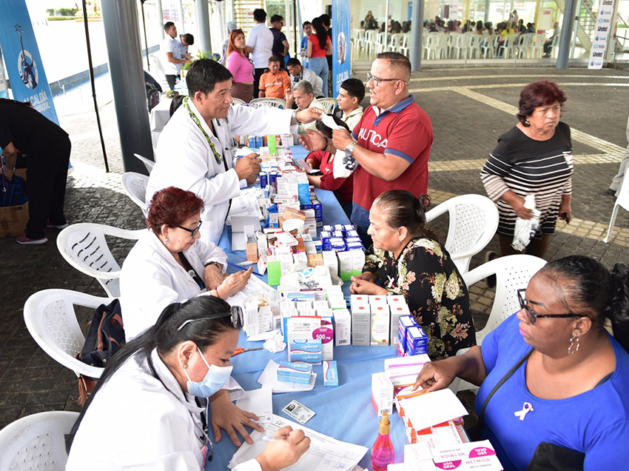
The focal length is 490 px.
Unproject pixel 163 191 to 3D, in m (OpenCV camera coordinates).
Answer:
(-0.79, -0.23, 2.55)

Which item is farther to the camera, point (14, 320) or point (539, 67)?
point (539, 67)

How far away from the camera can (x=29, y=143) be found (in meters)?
5.32

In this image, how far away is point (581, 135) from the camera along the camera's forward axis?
940cm

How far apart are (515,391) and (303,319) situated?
2.90 feet

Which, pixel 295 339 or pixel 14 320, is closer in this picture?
pixel 295 339

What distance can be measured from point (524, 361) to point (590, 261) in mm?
451

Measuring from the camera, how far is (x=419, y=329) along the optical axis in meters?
2.10

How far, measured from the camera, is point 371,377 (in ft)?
7.00

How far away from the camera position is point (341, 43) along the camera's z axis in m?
7.84

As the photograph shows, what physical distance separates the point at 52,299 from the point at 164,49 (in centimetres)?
990

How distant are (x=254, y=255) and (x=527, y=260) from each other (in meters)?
1.63

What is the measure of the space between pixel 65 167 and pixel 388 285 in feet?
15.0

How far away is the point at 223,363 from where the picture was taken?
171 centimetres

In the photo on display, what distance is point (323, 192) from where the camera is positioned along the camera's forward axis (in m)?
4.36

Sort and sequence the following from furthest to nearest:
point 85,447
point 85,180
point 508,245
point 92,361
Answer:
point 85,180 > point 508,245 > point 92,361 > point 85,447

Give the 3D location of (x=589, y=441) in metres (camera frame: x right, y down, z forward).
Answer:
(0.86, 0.65, 1.54)

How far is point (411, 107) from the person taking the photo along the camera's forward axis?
3305 mm

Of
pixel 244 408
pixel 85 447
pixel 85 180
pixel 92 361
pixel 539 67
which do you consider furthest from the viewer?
pixel 539 67

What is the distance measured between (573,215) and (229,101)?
450cm

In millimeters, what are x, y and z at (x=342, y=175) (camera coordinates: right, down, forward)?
(221, -462, 3809)

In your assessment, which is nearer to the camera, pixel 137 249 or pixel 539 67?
pixel 137 249

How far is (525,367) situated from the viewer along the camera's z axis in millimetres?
1812
